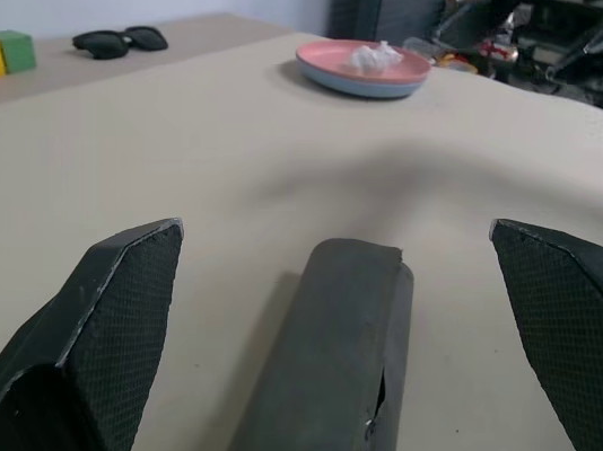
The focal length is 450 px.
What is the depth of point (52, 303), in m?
0.07
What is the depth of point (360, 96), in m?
0.58
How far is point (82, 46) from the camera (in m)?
0.60
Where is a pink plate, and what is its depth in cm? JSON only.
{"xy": [330, 56], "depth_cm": 69.3}
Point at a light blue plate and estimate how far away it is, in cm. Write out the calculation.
Pixel: (372, 90)
Opposite edges: (303, 72), (411, 93)
Span in the image = √((411 − 303)² + (93 − 72)²) = 110 px
Real span ≈ 14.7 cm
Distance = focal length × real span ÷ span in the image = 450 × 14.7 ÷ 110 = 60.1 cm
